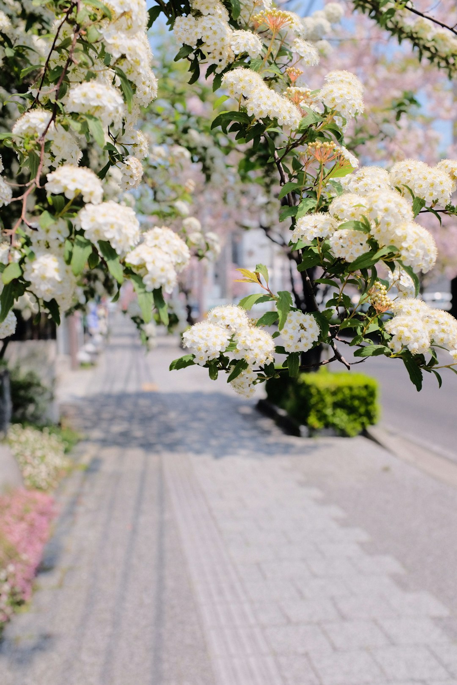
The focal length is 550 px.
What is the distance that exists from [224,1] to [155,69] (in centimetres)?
443

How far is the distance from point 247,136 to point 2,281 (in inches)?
43.4

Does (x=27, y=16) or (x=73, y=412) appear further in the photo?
(x=73, y=412)

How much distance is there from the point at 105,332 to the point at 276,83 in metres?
6.27

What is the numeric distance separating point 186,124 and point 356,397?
234 inches

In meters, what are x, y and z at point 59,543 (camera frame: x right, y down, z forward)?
(-1.67, 1.98, 5.46)

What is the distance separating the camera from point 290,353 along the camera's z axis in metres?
1.83

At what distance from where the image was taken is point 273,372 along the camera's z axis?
6.07 ft

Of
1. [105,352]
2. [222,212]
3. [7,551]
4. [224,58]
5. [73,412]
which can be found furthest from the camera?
[105,352]

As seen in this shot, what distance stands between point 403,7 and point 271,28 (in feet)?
5.29

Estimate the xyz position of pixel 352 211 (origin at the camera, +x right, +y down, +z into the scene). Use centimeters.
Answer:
(36, -38, 161)

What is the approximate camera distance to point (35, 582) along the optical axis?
4.67 m

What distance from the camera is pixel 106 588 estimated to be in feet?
15.2

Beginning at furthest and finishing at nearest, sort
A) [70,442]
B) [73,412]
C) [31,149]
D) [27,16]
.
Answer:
[73,412], [70,442], [27,16], [31,149]

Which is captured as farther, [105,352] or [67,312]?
[105,352]

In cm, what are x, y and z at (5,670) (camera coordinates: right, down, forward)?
(-145, 213, 360)

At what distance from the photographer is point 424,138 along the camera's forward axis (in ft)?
52.6

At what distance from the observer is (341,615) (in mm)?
4227

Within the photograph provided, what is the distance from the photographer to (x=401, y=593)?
14.9 ft

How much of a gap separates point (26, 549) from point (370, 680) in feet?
9.38

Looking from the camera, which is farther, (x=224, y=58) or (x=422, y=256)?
(x=224, y=58)

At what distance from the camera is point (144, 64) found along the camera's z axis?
1.66m

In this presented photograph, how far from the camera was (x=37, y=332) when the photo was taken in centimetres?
1007
